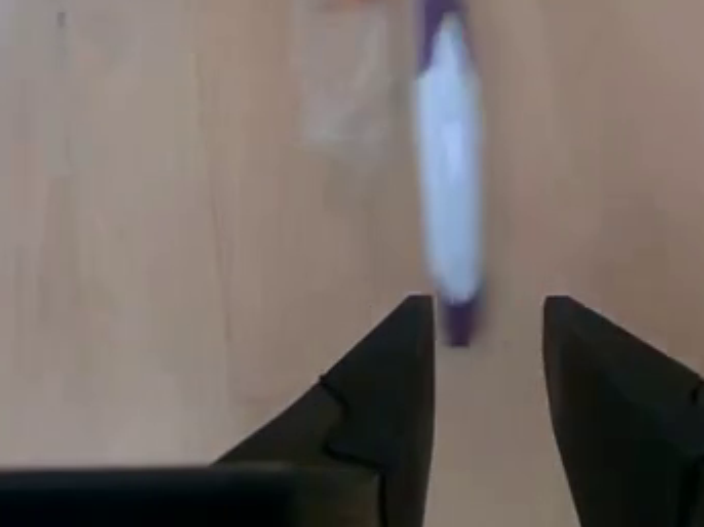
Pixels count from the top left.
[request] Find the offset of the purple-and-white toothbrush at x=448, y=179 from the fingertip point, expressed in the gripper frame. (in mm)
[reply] left: 7, up: 9, forward: 51
